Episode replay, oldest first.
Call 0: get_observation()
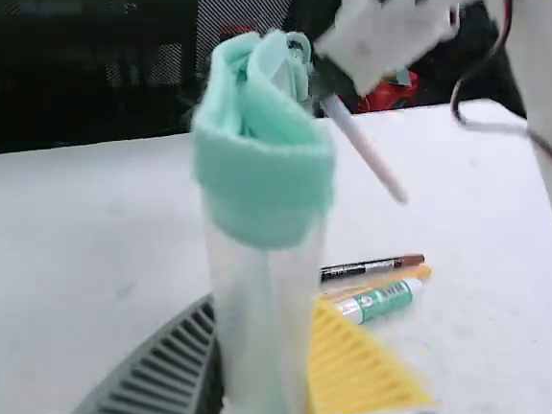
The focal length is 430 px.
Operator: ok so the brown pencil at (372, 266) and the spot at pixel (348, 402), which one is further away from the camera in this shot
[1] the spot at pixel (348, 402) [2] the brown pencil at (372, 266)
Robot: 2
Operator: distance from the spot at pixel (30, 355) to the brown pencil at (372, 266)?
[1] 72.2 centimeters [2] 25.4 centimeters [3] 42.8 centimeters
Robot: 2
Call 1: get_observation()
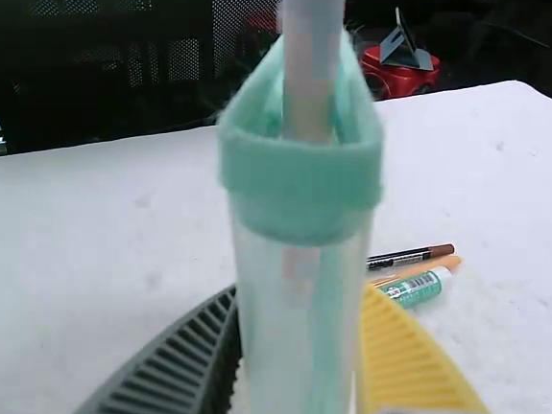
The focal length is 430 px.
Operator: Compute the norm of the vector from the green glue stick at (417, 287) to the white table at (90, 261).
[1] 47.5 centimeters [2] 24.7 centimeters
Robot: 2
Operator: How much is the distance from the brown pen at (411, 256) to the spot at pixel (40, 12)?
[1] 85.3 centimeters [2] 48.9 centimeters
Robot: 2
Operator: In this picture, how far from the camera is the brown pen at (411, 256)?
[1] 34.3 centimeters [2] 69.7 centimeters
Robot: 1
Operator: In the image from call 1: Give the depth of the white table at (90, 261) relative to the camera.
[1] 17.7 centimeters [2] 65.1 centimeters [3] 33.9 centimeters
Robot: 3
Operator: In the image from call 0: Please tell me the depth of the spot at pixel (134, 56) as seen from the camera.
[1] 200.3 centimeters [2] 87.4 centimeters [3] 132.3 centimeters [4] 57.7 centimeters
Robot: 4
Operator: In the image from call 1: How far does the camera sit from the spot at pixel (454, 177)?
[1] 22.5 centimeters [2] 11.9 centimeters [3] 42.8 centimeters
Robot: 3
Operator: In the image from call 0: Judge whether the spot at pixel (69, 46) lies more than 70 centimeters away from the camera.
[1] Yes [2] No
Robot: 2
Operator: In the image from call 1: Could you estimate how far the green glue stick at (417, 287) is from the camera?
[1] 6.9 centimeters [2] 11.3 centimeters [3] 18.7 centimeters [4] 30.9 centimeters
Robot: 4
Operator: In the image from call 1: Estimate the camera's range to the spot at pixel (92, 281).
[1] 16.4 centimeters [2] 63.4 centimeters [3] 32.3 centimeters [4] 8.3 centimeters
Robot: 3
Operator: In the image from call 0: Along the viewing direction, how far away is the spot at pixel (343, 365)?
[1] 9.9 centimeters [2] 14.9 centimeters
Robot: 1
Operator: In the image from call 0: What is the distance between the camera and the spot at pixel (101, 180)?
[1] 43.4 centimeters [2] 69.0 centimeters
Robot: 1
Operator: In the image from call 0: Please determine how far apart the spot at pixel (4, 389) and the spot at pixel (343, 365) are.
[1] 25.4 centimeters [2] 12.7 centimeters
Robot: 1
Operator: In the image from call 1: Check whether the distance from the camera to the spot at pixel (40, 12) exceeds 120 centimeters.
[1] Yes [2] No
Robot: 2
